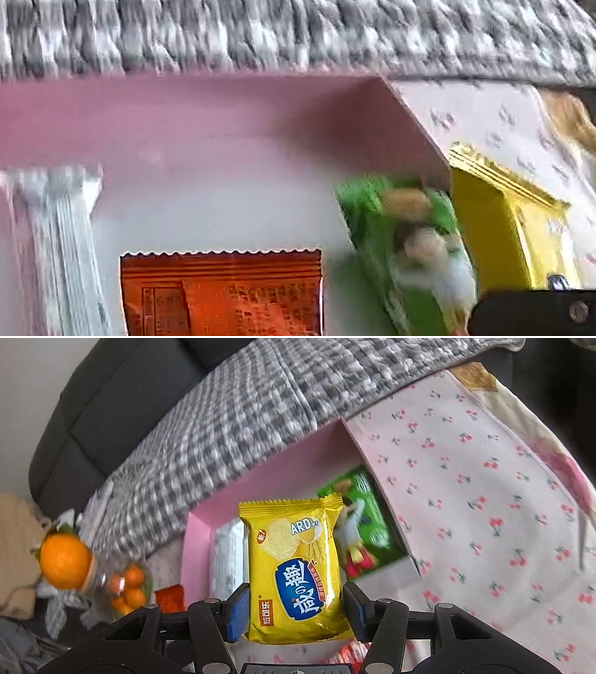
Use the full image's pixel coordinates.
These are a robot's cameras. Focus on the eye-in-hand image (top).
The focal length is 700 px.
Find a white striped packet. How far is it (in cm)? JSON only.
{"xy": [62, 289], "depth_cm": 26.1}
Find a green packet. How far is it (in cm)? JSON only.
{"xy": [413, 270], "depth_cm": 29.3}
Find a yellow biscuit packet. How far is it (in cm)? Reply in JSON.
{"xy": [521, 270], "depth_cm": 19.4}
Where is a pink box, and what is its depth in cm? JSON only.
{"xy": [146, 120], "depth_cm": 35.5}
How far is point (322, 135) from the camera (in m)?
0.397
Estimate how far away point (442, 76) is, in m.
0.446
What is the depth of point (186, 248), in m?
0.328
